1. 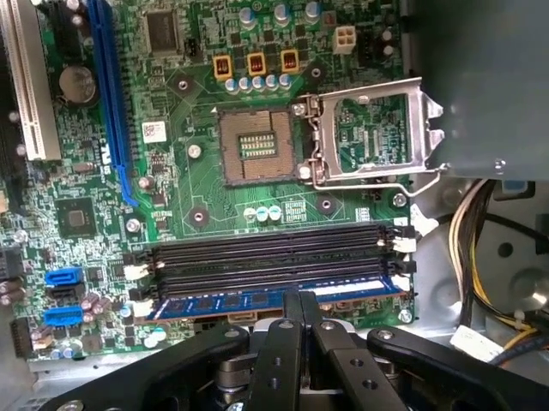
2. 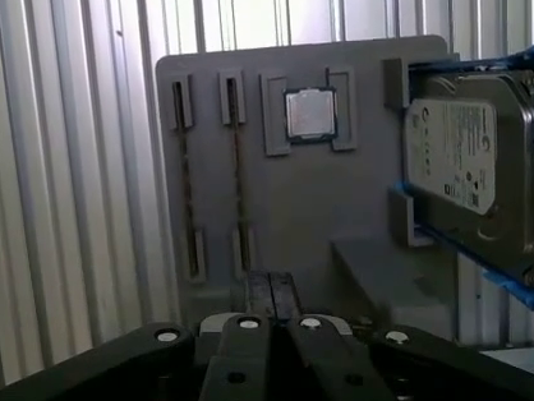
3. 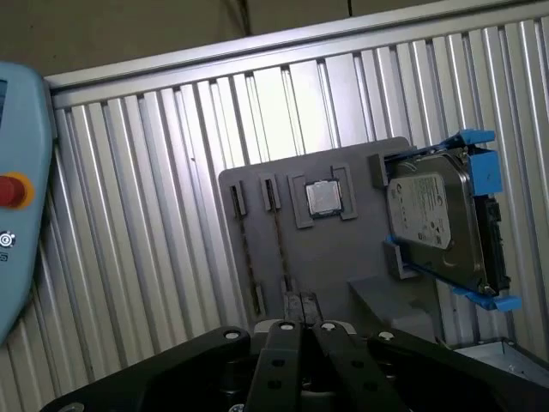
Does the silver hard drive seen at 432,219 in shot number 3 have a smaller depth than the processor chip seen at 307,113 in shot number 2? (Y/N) Y
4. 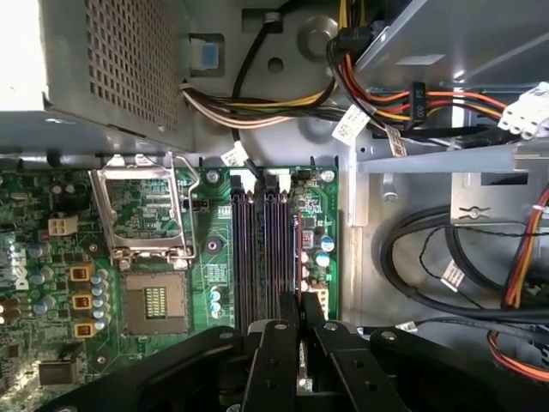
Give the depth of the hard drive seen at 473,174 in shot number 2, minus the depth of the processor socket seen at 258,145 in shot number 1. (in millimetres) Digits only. 72
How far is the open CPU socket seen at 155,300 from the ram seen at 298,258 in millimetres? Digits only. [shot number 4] 95
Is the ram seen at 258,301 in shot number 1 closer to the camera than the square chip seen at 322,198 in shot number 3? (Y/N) Y
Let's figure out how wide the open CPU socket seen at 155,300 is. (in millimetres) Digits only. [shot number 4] 40
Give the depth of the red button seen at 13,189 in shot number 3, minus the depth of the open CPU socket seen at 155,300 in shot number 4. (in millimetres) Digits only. 99
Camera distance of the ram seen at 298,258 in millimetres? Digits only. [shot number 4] 211
